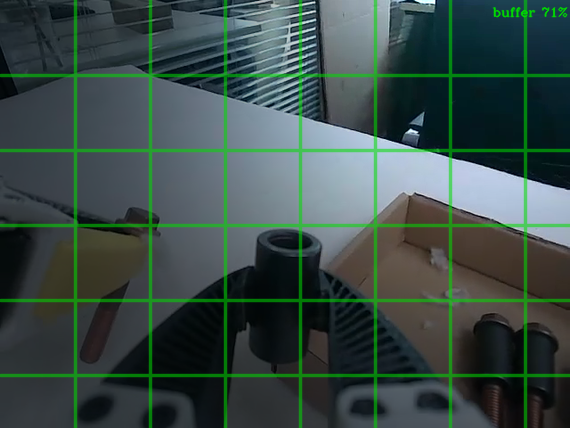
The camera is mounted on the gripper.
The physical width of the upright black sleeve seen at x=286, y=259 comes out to 20 mm.
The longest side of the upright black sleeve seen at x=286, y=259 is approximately 44 mm.
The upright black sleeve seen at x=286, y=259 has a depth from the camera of 119 mm.
